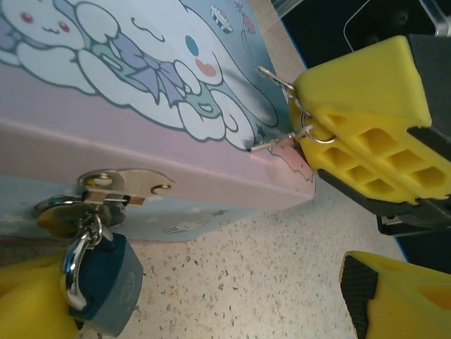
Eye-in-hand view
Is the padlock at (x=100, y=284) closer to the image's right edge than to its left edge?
No
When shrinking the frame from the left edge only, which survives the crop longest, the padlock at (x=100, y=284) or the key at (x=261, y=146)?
The key
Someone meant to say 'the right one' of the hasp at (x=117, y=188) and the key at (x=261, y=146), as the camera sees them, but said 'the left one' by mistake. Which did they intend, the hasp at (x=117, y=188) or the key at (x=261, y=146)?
The key
